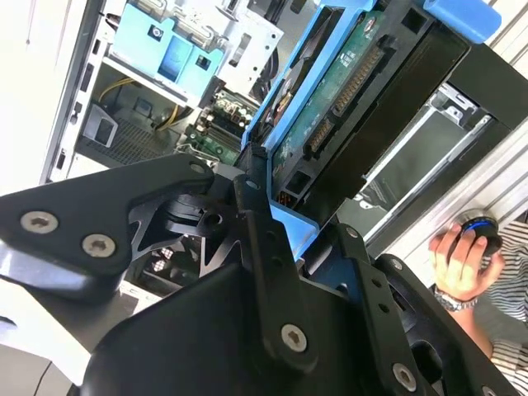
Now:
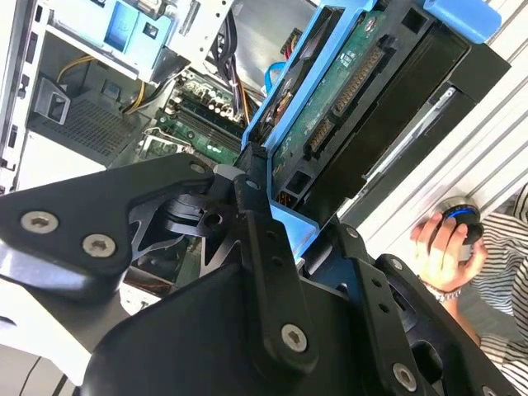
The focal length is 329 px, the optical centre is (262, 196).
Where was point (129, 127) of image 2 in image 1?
[163, 144]
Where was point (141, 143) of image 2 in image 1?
hidden
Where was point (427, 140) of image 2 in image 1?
[462, 164]
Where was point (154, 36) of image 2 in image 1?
[206, 67]
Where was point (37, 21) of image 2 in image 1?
[94, 53]
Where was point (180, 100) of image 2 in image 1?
[212, 118]
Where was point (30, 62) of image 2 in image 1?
[85, 90]
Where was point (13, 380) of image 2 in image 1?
[27, 383]
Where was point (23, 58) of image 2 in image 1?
[78, 87]
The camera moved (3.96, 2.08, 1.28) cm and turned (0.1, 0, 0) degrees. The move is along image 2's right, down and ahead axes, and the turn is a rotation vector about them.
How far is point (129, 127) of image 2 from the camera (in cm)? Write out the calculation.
Same point in image 1: (163, 144)
Lens distortion: small
Corrected for the turn = (163, 144) rotated by (-0.1, 0, 0) degrees = (163, 145)
Shift in x = 163 − 129 = 34 px
Pixels from centre = 163 − 262 = -99 px
Depth = (focal length × move right − pixels from centre × move ahead) ÷ shift = (329 × 3.96 − (-99) × 1.28) ÷ 34 = (1302.84 − (-126.72)) ÷ 34 = 1429.56 ÷ 34 = 42.0 cm
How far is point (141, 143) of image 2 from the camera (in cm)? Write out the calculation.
Same point in image 1: hidden, so can't triangulate
Depth by eye ≈ 44.5 cm
